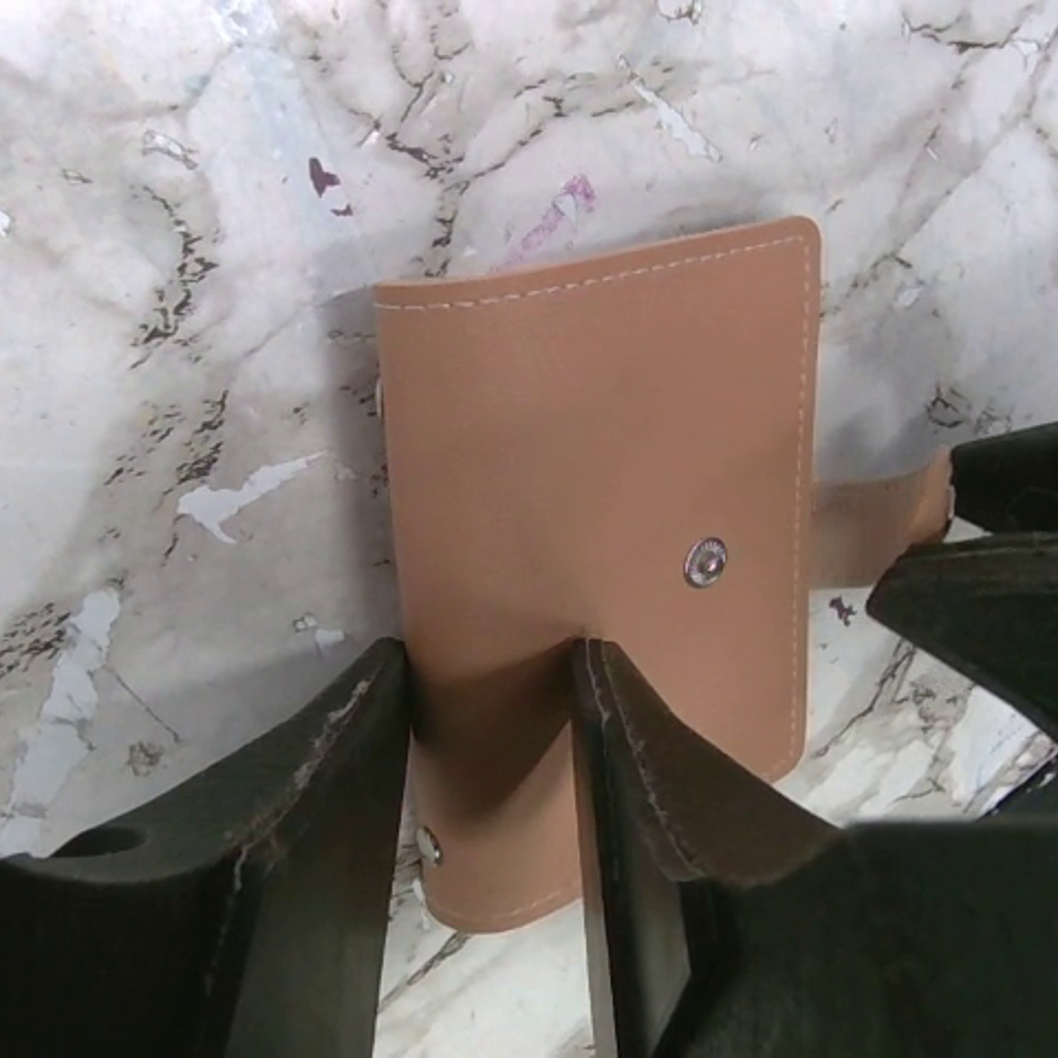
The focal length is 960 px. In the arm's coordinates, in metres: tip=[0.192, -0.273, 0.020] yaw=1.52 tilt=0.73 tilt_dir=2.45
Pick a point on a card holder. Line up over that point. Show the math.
Card holder: pixel (600, 441)
Going straight down, the gripper lands at: (494, 661)
Gap right in the image: about 0.014 m
Gap up in the image: about 0.034 m
Image right, in the arm's axes = (cos(yaw), sin(yaw)) = (cos(1.52), sin(1.52)) = (0.051, 0.999)
Image up, in the arm's axes = (-sin(yaw), cos(yaw)) = (-0.999, 0.051)
Move = gap right * image right + gap up * image up = 0.014 * (0.051, 0.999) + 0.034 * (-0.999, 0.051) = (-0.033, 0.016) m
Target = tip + move = (0.192, -0.273) + (-0.033, 0.016) = (0.159, -0.257) m
Length of the move = sqrt((-0.033)^2 + 0.016^2) = 0.037 m
Lined up to begin with (within 0.02 m)? 0.037 >= 0.02, so no
